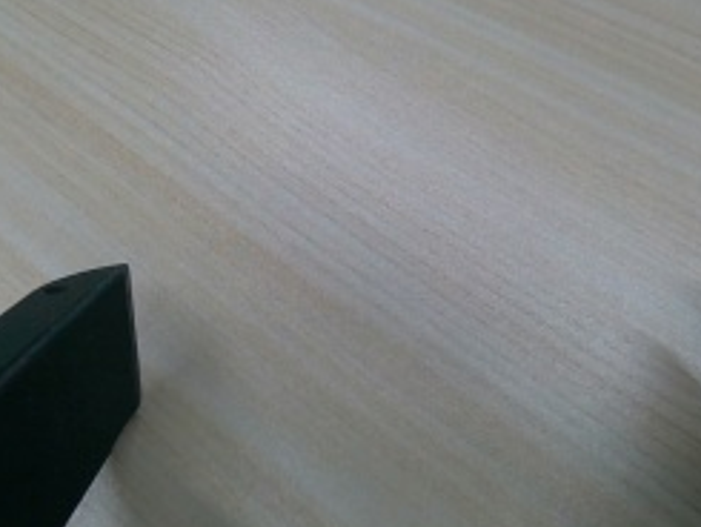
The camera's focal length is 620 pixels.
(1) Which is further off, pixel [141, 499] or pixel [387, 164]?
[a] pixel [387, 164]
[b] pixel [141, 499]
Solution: a
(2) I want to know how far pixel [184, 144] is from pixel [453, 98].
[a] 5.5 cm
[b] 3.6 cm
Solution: a
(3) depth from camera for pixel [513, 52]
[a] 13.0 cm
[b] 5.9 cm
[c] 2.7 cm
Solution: a
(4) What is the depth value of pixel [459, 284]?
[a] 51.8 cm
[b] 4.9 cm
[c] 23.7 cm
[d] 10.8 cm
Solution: d
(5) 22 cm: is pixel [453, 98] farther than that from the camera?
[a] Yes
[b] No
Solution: b
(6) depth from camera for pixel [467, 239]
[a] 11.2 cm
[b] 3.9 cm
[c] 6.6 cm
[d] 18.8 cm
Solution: a
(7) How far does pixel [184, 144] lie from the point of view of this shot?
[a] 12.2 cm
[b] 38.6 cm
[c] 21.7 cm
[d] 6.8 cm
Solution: a
